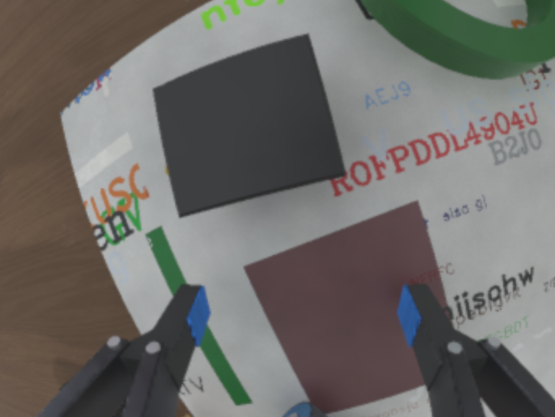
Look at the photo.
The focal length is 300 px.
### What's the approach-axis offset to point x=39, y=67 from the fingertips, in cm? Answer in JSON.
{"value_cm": 6.8}

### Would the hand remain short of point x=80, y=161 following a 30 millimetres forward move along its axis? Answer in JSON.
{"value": true}

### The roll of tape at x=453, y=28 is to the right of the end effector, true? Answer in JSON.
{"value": true}

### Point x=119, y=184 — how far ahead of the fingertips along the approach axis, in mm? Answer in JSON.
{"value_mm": 34}

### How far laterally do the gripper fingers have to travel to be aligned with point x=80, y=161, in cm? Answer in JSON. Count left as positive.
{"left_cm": 12.0}

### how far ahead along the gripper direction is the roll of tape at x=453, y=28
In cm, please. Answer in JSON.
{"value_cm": 1.3}

